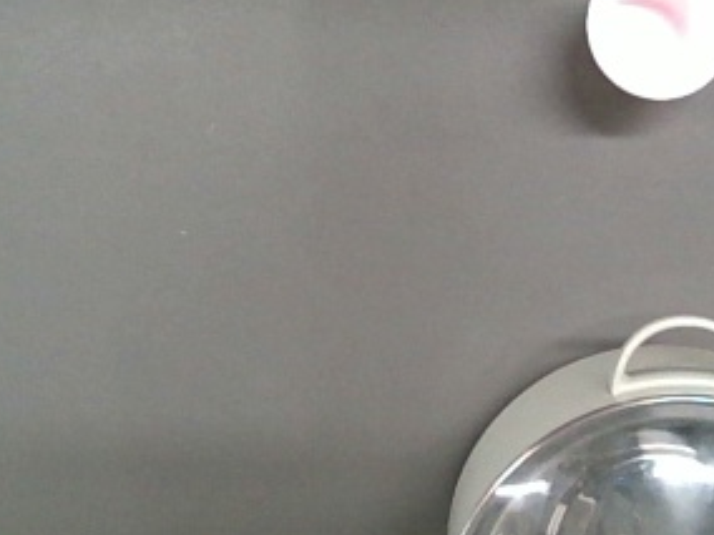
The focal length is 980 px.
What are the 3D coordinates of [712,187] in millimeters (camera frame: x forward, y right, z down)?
(565, 214, -49)

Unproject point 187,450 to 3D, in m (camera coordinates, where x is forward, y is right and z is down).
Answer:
(0.630, -0.105, 0.116)

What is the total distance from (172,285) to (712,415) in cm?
33.3

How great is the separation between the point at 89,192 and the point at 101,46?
0.088 metres

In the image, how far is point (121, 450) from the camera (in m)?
0.636

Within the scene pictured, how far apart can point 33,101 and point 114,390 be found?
183 millimetres

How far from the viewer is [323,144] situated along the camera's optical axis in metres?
0.597

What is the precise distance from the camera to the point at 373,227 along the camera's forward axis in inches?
23.54

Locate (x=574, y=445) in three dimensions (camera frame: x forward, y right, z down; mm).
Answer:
(469, 107, 88)

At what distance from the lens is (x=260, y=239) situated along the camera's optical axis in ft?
1.998

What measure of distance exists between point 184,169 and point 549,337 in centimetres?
24.5

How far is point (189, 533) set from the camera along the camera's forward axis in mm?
635

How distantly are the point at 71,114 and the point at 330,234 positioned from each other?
0.173m

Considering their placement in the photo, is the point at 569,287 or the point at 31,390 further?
the point at 31,390

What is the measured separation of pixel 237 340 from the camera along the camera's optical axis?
2.026ft

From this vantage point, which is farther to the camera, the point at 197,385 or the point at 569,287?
the point at 197,385

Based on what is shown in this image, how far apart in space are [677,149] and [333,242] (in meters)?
0.216

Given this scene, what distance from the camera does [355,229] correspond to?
600 millimetres

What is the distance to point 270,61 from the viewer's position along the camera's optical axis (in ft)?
1.959

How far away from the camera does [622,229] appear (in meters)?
0.576
